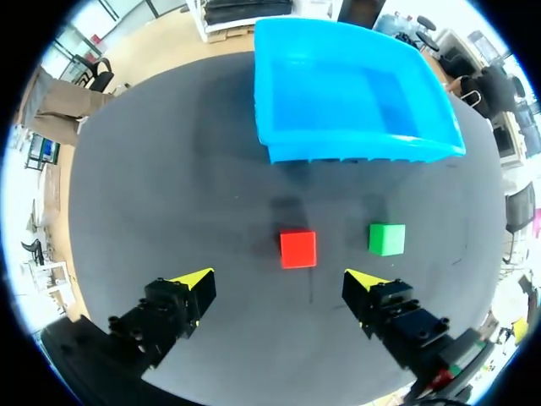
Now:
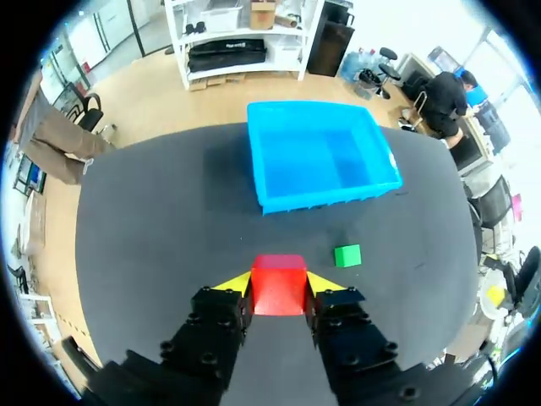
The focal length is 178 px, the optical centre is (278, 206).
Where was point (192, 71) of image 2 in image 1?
[209, 24]
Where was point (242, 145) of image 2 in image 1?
[251, 75]
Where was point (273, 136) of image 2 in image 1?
[294, 64]
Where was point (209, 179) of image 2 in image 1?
[202, 116]
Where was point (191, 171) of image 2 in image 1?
[182, 108]
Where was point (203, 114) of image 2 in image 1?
hidden
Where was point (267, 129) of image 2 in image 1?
[286, 55]
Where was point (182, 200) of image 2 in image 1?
[167, 145]
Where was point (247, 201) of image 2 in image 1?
[251, 144]
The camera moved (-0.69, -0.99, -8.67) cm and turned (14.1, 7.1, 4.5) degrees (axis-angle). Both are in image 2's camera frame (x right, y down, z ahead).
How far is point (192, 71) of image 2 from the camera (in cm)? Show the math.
Match in image 1: (209, 24)
Lens distortion: too large to triangulate
Depth by eye ≈ 109.6 cm
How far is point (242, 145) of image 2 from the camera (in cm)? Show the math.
Match in image 1: (251, 75)
Lens distortion: too large to triangulate
Depth by eye ≈ 29.9 cm
